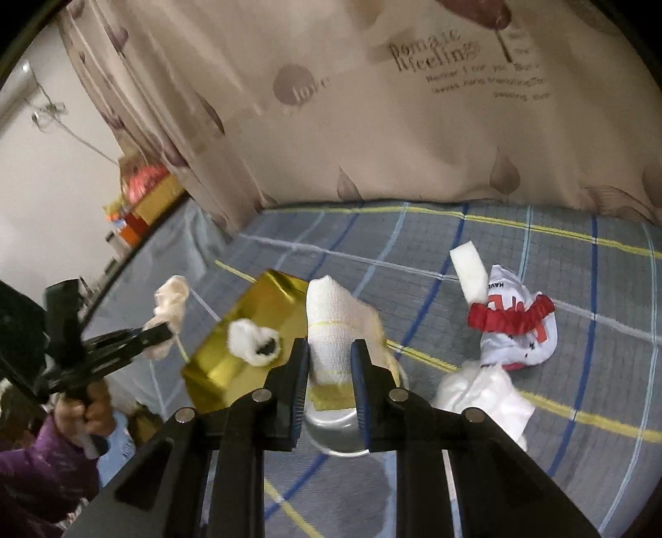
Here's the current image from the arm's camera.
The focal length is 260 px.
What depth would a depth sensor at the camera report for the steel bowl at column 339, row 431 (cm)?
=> 20.1 cm
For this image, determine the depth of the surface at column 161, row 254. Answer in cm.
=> 90.3 cm
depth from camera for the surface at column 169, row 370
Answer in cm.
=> 44.6 cm
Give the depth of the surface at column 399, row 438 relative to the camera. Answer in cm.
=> 6.1 cm
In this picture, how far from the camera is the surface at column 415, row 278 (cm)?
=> 32.3 cm
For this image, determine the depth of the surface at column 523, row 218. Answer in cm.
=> 27.2 cm
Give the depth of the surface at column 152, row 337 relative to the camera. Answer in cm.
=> 22.5 cm
